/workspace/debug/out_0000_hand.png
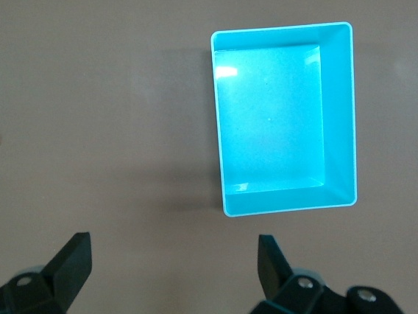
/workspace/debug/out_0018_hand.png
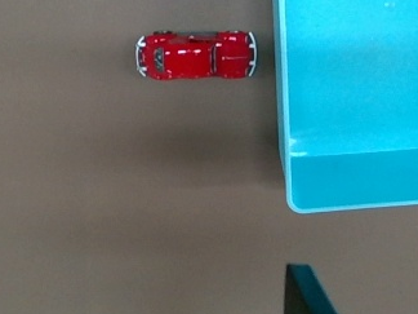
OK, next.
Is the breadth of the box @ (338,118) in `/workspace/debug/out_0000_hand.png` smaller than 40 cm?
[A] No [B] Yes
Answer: [B] Yes
